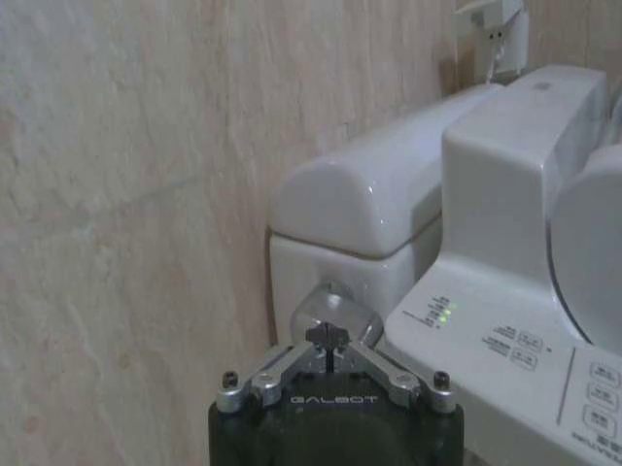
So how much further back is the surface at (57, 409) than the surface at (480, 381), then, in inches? 2.7 inches
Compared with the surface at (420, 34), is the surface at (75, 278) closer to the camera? Yes
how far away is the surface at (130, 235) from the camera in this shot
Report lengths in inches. 10.4 inches
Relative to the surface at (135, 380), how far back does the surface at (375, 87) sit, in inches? 9.6 inches
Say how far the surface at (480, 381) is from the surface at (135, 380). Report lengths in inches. 10.5 inches
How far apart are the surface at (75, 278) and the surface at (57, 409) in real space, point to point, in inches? 2.9 inches
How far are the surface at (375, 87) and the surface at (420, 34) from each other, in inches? 7.1 inches
